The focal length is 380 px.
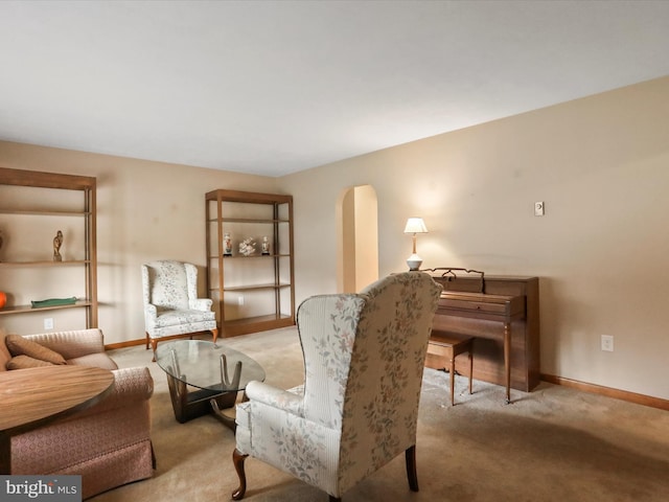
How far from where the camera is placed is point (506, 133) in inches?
132

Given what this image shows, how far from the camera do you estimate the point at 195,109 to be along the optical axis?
10.0 ft

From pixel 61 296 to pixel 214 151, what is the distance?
7.56ft

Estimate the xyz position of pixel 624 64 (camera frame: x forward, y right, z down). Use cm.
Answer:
(240, 182, -117)

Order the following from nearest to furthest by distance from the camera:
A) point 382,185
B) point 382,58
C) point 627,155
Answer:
point 382,58
point 627,155
point 382,185

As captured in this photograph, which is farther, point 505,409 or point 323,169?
point 323,169

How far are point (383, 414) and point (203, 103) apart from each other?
8.44ft

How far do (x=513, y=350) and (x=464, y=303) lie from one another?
558 millimetres

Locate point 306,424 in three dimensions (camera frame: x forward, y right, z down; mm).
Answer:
(1476, -107, 668)

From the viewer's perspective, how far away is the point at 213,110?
10.2 ft

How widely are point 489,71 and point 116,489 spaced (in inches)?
124

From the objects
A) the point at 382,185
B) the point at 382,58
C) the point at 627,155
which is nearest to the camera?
the point at 382,58

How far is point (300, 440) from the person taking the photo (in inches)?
58.9

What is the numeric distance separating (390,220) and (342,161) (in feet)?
3.71

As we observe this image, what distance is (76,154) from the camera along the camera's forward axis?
4262 mm

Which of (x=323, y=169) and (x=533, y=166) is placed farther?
(x=323, y=169)

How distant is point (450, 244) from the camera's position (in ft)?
12.5

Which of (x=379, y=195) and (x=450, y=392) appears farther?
(x=379, y=195)

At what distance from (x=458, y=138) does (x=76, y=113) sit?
11.0 ft

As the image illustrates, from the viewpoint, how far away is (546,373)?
3.18 metres

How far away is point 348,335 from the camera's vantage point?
4.30 ft

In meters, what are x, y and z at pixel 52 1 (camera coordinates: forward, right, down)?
(1.71, -1.26, -1.11)

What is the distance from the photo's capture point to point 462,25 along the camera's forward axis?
1.96 meters
